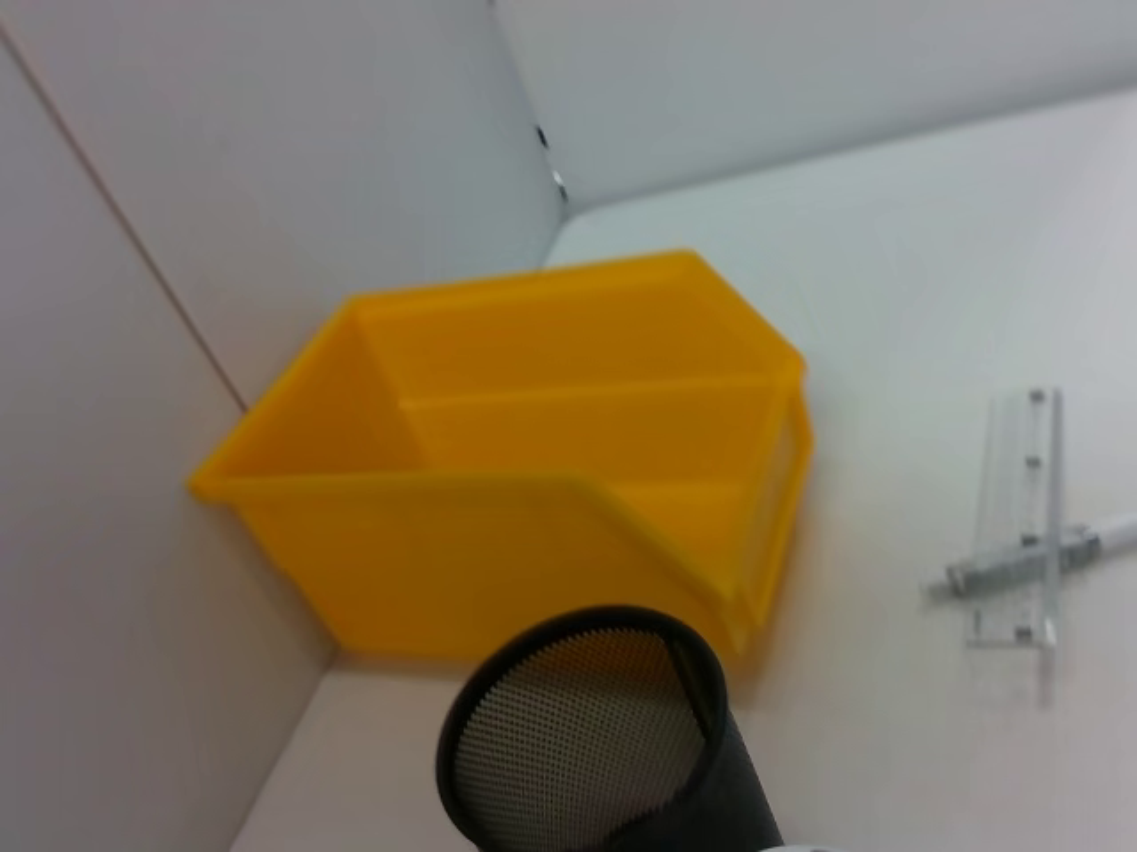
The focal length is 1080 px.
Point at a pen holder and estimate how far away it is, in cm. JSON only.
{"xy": [594, 753], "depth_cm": 34.7}
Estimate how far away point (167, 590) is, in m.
0.421
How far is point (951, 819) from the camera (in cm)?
34.3
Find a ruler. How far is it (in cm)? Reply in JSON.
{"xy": [1024, 517], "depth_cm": 41.7}
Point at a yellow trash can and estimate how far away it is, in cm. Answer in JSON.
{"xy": [535, 517], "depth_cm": 37.4}
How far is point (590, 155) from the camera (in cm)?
80.2
